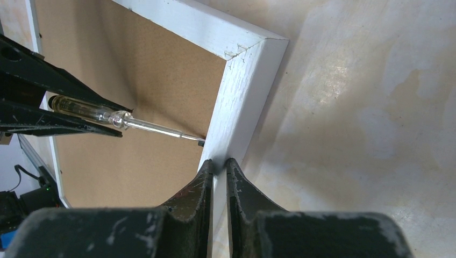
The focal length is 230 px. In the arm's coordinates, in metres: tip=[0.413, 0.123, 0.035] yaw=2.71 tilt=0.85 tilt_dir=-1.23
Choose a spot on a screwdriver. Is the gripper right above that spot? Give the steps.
Screwdriver: at (65, 105)
Where the gripper would land: (241, 152)
Offset right in the picture ≈ -0.113 m
Offset up in the picture ≈ 0.030 m
Picture right, in the arm's axes = (cos(yaw), sin(yaw)) = (cos(2.71), sin(2.71)) = (-0.908, 0.418)
Picture up, in the arm's axes = (-sin(yaw), cos(yaw)) = (-0.418, -0.908)
Move = offset right * picture right + offset up * picture up = -0.113 * (-0.908, 0.418) + 0.030 * (-0.418, -0.908) = (0.090, -0.074) m
Goal = tip + move = (0.413, 0.123) + (0.090, -0.074) = (0.503, 0.049) m
Distance to move = sqrt(0.090^2 + (-0.074)^2) = 0.117 m
Lined up (within 0.02 m)? 0.117 >= 0.02, so no
